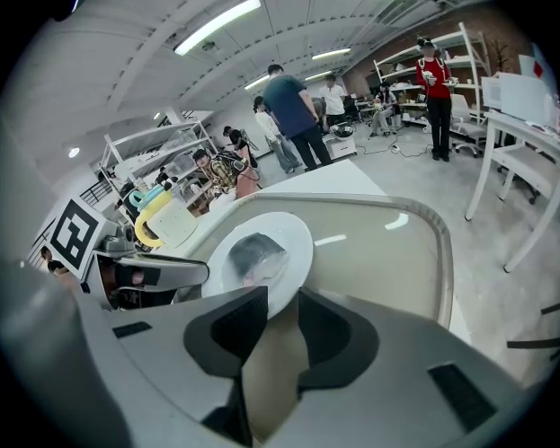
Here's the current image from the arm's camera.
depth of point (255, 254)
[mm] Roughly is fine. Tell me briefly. Close to 149 millimeters.
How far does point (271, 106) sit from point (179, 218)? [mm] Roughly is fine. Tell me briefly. Approximately 1661 millimeters.
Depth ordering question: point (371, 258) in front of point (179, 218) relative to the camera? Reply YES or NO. YES
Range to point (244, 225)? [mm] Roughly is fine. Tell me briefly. Roughly 190 millimeters from the viewpoint.
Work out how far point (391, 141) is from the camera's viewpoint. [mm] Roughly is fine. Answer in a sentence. That's 1853 millimeters.
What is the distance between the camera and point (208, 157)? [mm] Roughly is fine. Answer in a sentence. I'd estimate 1558 millimeters.
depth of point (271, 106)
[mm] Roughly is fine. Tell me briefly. Approximately 1275 millimeters.
